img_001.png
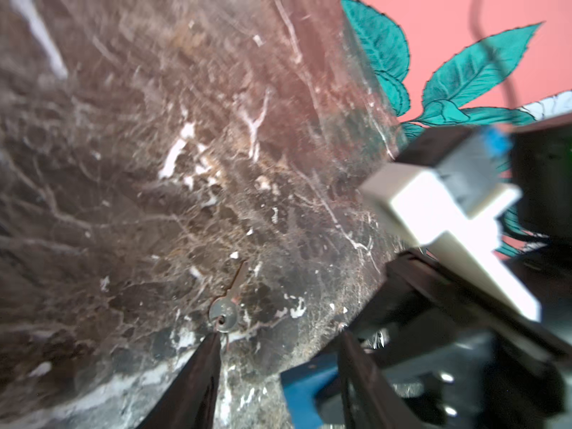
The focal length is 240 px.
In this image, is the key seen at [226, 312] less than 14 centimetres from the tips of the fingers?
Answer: Yes
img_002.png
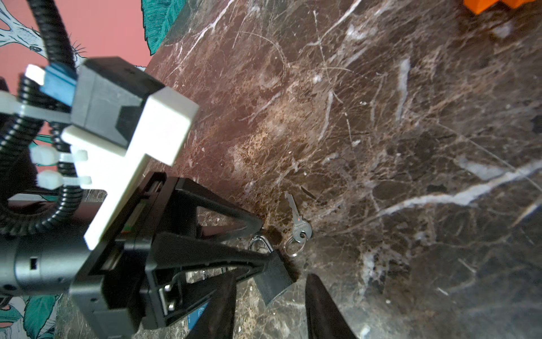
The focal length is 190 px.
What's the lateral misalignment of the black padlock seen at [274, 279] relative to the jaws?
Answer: Right 0.6 centimetres
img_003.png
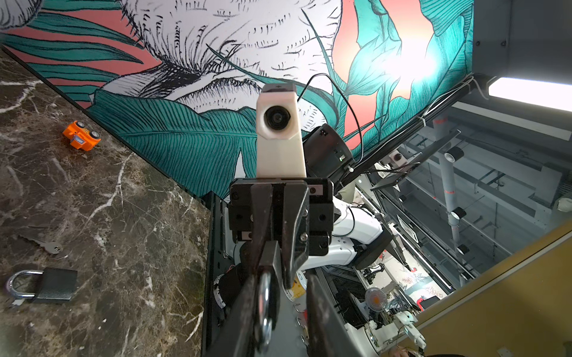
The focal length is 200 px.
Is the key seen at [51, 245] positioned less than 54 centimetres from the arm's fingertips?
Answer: Yes
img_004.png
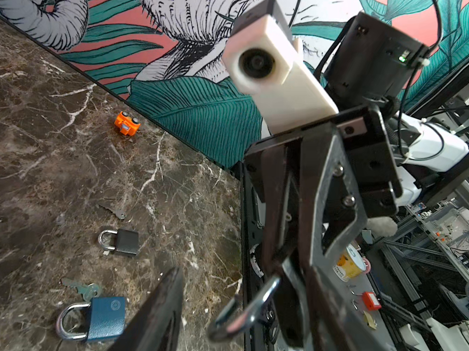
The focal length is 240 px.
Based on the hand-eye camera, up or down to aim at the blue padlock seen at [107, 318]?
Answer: Down
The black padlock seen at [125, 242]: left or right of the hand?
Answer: Left
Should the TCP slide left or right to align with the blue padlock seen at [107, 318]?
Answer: Left
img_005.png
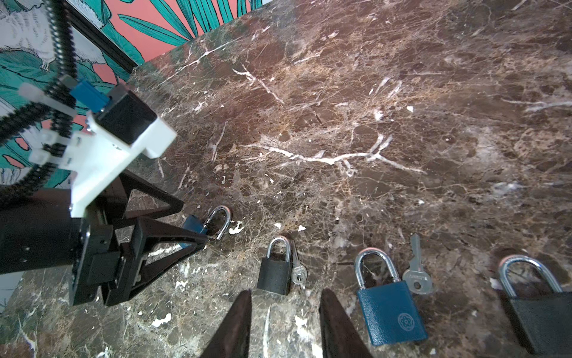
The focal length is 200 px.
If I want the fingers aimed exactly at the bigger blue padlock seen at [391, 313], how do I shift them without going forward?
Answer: Right 8.0 centimetres, then down 5.5 centimetres
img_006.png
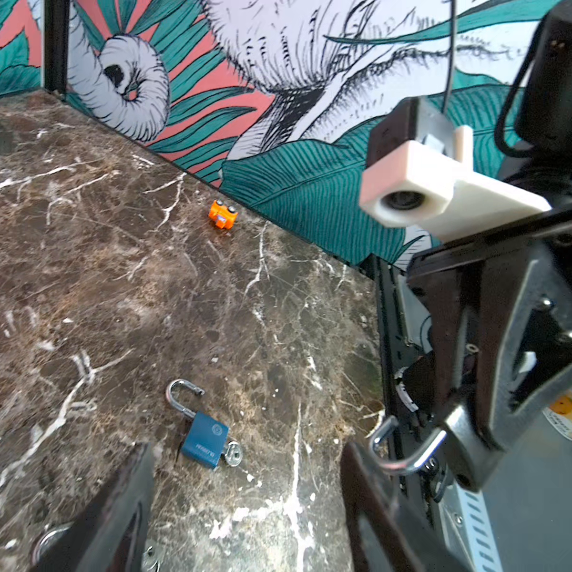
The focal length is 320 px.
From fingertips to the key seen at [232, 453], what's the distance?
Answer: 23.1 centimetres
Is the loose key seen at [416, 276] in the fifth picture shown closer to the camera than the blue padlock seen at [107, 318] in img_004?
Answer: Yes
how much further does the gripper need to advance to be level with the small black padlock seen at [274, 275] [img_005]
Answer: 7.6 centimetres
